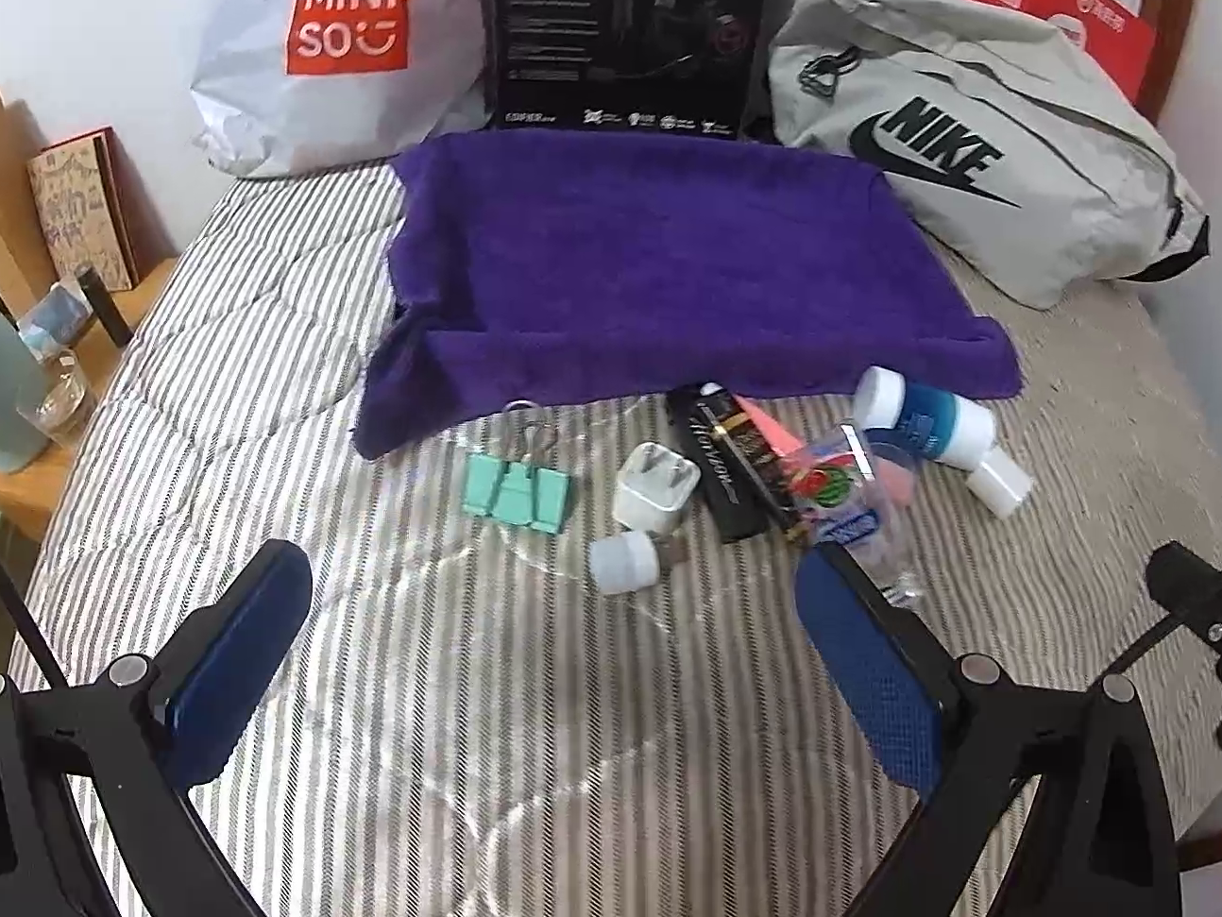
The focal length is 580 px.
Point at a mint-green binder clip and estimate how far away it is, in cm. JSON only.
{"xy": [508, 488], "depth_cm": 23.7}
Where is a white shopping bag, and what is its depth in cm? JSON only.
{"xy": [346, 27], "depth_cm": 31.3}
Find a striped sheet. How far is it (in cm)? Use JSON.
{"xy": [482, 753], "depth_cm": 17.6}
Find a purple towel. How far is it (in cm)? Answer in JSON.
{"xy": [561, 266], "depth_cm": 33.9}
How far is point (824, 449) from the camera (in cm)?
21.4
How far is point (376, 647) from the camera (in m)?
0.201
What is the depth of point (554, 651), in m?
0.203
